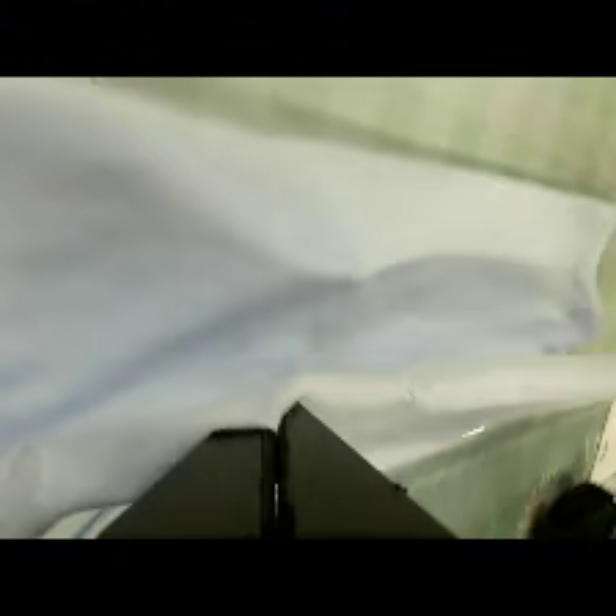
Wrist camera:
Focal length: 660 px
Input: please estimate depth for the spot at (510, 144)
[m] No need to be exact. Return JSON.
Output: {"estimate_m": 0.44}
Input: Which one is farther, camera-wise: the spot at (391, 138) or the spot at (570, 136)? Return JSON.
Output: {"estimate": "spot at (570, 136)"}
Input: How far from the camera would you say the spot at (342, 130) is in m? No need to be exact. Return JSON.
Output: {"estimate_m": 0.32}
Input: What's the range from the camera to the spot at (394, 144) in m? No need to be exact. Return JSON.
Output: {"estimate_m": 0.35}
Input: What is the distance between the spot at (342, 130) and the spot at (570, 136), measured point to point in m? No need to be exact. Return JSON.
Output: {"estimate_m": 0.27}
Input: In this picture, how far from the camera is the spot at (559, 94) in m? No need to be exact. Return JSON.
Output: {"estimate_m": 0.47}
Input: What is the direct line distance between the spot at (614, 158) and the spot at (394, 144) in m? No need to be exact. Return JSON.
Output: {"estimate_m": 0.32}
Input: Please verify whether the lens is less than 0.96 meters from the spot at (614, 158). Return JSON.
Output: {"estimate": true}
